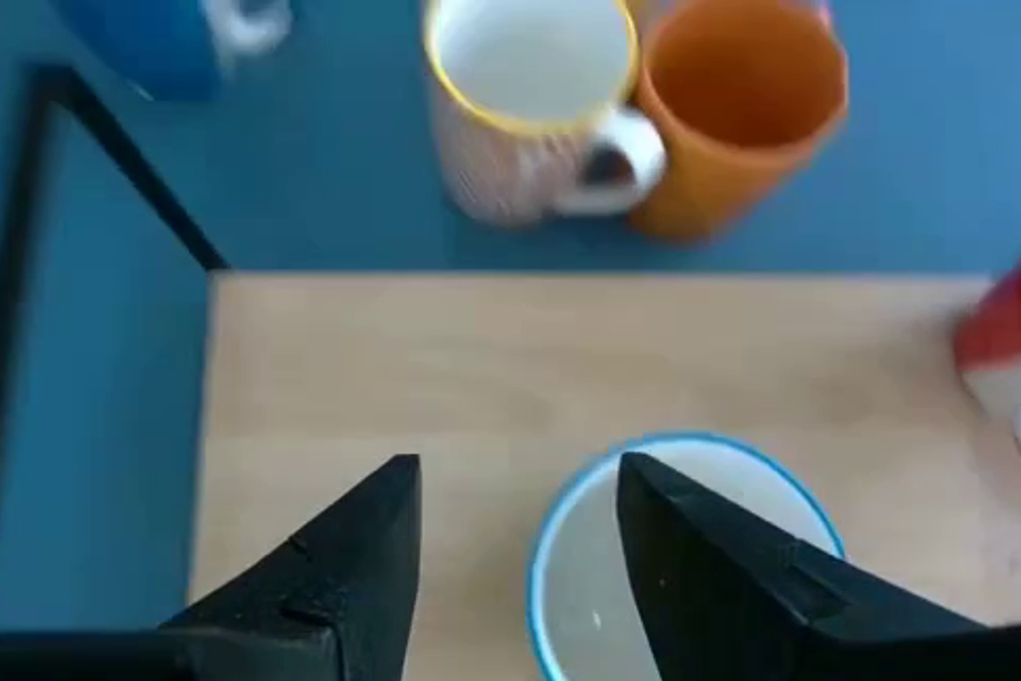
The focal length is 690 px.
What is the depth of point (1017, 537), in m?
0.29
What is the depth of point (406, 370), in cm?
29.8
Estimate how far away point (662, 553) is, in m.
0.09
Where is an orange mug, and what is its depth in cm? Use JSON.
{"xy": [742, 76], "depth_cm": 31.2}
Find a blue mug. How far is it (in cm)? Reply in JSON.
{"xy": [173, 43], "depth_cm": 32.1}
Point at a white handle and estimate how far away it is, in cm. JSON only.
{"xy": [627, 135], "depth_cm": 27.3}
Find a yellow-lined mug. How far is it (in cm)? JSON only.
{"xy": [532, 59], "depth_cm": 28.0}
